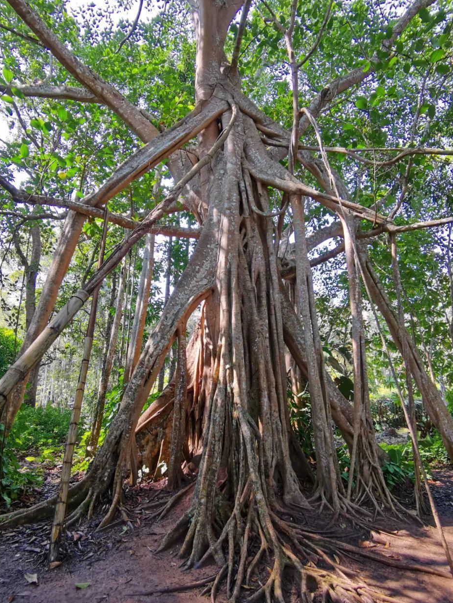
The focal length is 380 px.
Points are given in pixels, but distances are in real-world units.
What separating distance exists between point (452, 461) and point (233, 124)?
4.58 meters

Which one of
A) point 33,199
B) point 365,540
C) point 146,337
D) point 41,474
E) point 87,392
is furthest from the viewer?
point 87,392

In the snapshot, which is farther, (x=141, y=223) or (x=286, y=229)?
(x=286, y=229)

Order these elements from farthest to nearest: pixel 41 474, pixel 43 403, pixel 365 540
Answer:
pixel 43 403 > pixel 41 474 > pixel 365 540

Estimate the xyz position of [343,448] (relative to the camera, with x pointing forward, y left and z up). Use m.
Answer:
(4.66, -1.46, -1.84)

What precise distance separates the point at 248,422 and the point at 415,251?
5401 mm

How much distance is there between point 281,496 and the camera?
3241 mm

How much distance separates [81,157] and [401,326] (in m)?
4.36

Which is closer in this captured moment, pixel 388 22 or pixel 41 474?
pixel 41 474

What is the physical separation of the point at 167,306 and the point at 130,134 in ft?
16.3

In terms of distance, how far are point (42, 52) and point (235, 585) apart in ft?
33.4

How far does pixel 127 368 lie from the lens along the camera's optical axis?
5.77 metres

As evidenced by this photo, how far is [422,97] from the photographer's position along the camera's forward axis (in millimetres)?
3668

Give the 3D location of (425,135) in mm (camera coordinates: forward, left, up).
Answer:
(4319, -2264, 1887)

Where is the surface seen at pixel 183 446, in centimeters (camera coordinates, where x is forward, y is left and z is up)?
(422, 49, -165)

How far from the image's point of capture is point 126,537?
2.87 metres

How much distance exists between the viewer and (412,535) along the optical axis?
2.94m

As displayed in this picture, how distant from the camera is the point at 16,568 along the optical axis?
239 cm

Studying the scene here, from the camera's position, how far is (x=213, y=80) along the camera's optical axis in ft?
17.3

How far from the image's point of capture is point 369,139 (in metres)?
4.86

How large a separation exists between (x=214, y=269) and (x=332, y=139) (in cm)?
432

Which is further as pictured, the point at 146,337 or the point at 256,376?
the point at 146,337

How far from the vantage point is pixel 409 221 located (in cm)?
789
